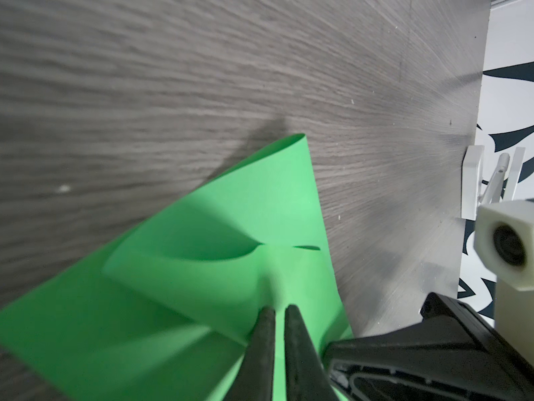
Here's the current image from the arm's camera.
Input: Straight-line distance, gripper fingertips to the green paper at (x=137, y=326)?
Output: The fingertips are 5.2cm from the green paper at (x=137, y=326).
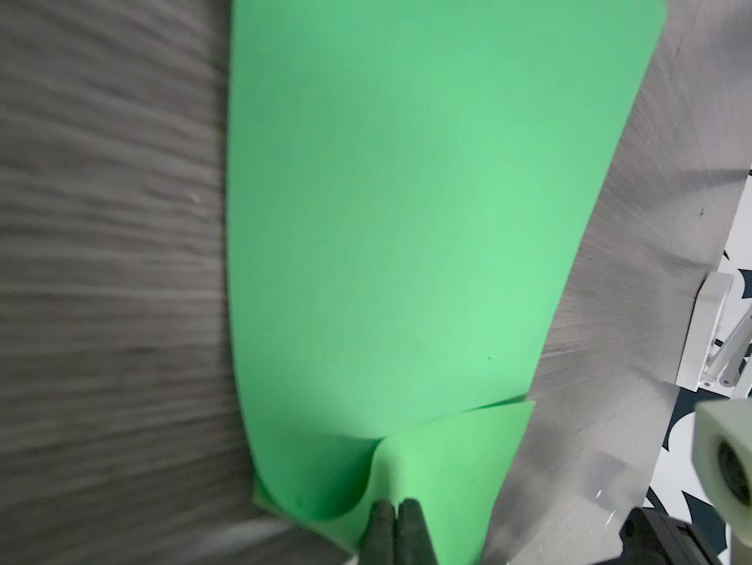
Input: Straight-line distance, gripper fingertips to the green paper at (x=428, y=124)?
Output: The fingertips are 8.8cm from the green paper at (x=428, y=124).
